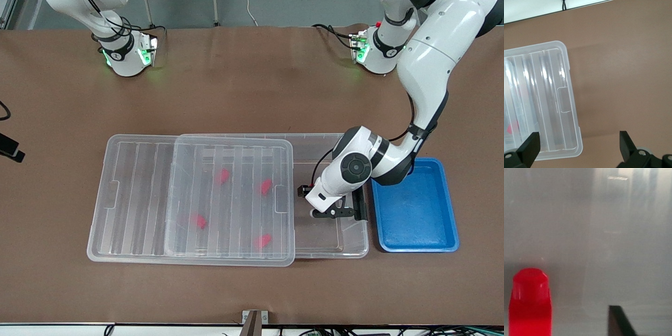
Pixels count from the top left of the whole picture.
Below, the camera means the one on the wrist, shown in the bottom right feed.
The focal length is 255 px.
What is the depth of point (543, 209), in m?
0.20
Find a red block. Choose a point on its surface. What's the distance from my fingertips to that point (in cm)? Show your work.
Where the fingertips would meet: at (535, 321), depth ≈ 16.4 cm
Red block: at (530, 310), depth ≈ 17.8 cm
Forward = object depth - fingertip depth = 17.8 - 16.4 = 1.4 cm
Right of the fingertips ≈ -0.4 cm
Down from the fingertips ≈ -0.2 cm
Total distance = √(forward² + right² + down²) = √(1.4² + (-0.4)² + (-0.2)²) = 1.5 cm
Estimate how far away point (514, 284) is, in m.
0.19
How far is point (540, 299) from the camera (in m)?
0.18
